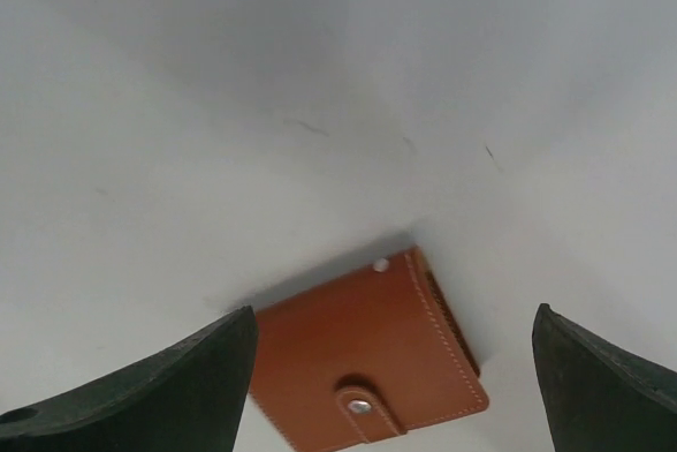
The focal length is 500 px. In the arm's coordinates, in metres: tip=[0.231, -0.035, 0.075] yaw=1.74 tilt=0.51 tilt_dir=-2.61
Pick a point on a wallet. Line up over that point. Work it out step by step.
Wallet: pixel (364, 376)
Spot straight below the gripper: (422, 249)
Error right in the picture ~ -0.022 m
Error up in the picture ~ -0.056 m
Picture right, in the arm's axes = (cos(yaw), sin(yaw)) = (cos(1.74), sin(1.74)) = (-0.168, 0.986)
Picture up, in the arm's axes = (-sin(yaw), cos(yaw)) = (-0.986, -0.168)
Move = error right * picture right + error up * picture up = -0.022 * (-0.168, 0.986) + (-0.056) * (-0.986, -0.168) = (0.059, -0.012) m
Goal = tip + move = (0.231, -0.035) + (0.059, -0.012) = (0.290, -0.047) m
Distance to move = sqrt(0.059**2 + (-0.012)**2) = 0.060 m
Lined up before the move (within 0.02 m)? 0.060 >= 0.02, so no
